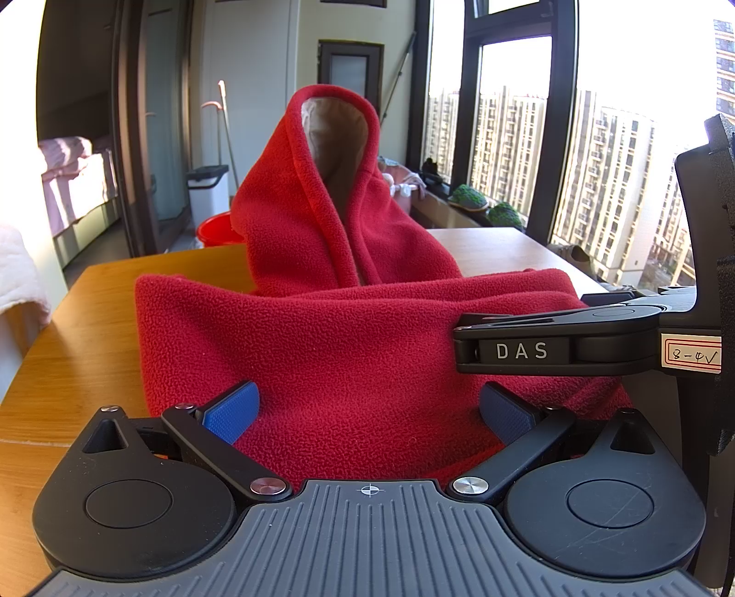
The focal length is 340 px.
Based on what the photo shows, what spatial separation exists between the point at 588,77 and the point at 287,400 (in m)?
1.375

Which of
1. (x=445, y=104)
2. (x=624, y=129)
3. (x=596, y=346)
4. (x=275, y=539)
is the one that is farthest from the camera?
(x=445, y=104)

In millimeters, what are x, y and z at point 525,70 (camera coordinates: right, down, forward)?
(698, -1029, 1147)

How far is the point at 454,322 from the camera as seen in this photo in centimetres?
15.6

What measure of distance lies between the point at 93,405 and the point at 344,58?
8.048 ft

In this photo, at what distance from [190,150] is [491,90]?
188.0cm

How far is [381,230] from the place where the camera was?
0.308 m

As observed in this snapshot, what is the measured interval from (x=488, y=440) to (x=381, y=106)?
2.465 metres

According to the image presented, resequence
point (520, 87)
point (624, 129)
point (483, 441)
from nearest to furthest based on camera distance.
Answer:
1. point (483, 441)
2. point (624, 129)
3. point (520, 87)

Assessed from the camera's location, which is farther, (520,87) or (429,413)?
(520,87)

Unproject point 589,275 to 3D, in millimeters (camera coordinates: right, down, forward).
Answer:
(715, -87, 944)

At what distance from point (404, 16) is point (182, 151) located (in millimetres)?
1792

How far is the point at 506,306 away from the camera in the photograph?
17.2cm

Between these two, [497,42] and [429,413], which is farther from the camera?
[497,42]

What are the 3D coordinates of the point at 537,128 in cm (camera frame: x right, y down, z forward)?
(71.3, -73.3, 118.5)

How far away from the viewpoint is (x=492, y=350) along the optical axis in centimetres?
13.6

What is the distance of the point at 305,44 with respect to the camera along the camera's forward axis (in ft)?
5.875

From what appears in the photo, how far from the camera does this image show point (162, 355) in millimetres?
123

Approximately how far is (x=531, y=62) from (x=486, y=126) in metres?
0.472

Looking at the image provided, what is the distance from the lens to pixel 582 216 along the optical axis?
107.3 centimetres

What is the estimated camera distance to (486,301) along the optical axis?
168 mm

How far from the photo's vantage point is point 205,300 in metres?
0.132

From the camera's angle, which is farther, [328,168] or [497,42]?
[497,42]
